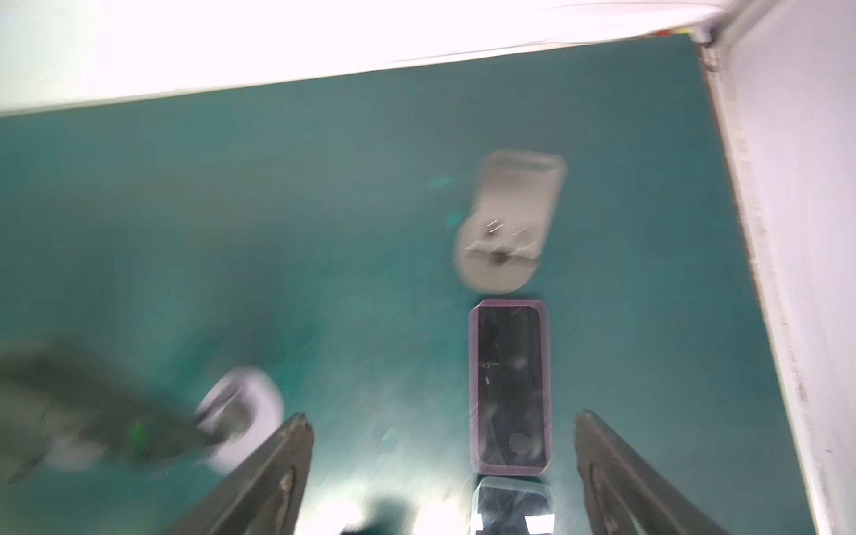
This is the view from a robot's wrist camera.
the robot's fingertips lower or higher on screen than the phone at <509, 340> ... Lower
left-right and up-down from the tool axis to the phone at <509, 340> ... Right: 81 mm; down: 114 mm
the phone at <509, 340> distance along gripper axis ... 182 mm
